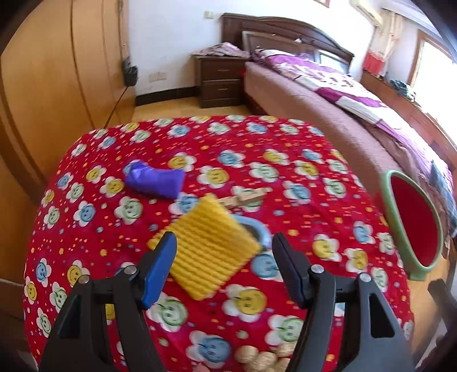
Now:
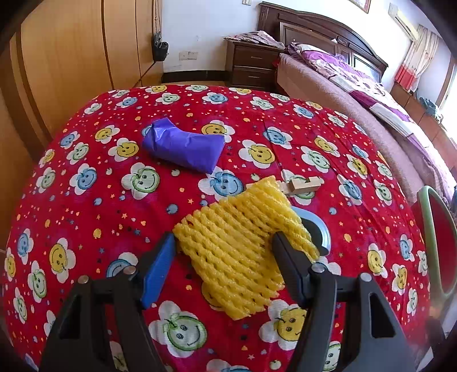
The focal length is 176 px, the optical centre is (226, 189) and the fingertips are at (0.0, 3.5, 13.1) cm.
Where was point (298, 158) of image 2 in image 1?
[248, 174]
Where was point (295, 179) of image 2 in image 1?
[241, 194]
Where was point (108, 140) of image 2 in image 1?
[98, 180]
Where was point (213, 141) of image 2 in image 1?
[176, 174]
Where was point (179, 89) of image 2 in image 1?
[149, 126]
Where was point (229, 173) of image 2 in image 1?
[191, 196]
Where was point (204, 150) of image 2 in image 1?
[170, 183]
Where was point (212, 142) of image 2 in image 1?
[175, 175]
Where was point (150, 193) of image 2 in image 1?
[137, 219]
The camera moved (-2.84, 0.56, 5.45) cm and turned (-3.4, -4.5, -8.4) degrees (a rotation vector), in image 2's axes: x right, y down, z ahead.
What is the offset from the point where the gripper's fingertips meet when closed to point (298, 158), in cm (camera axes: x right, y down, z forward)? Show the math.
Match in image 1: (248, 174)
Lens distortion: too large to triangulate
Depth by eye ≈ 18.3 cm
Right of the camera ≈ 8.1 cm
Down from the camera ≈ -3.4 cm
Offset = (right, down, depth) − fingertips = (8.1, -3.4, 18.3) − (0.0, 3.5, 13.1) = (8.1, -6.9, 5.2) cm
Is that point where the fingertips would close? no
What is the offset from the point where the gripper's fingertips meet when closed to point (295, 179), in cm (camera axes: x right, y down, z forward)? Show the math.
Match in image 1: (241, 194)
Lens distortion: too large to triangulate
Depth by eye ≈ 15.1 cm
Right of the camera ≈ 6.2 cm
Down from the camera ≈ -0.8 cm
Offset = (right, down, depth) − fingertips = (6.2, -0.8, 15.1) − (0.0, 3.5, 13.1) = (6.2, -4.3, 2.0) cm
Is that point where the fingertips would close? no
